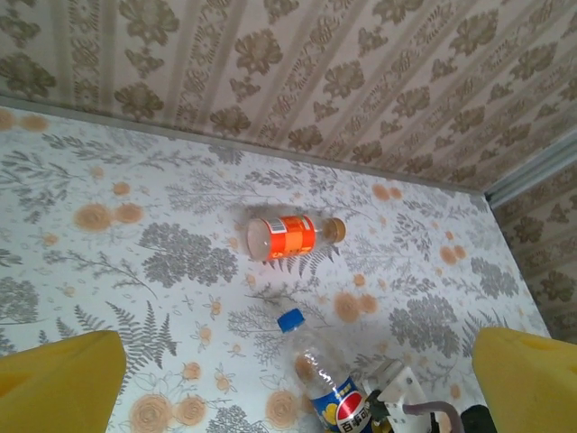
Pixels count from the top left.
Query: Give the depth of the orange bottle seen at <284, 237> relative to the camera.
Result: approximately 46.6 centimeters
Query: Is the camera more than 85 centimeters away from the spot at <233, 238>?
Result: no
Query: Is the spot at <301, 376> in excess of 20 centimeters from the lens?
Result: yes
Query: Out of the spot at <345, 65> and the spot at <23, 152>, which is closer in?
Result: the spot at <23, 152>
Query: Estimate the distance from the camera to the spot at <138, 103>.
Result: approximately 53.0 centimeters
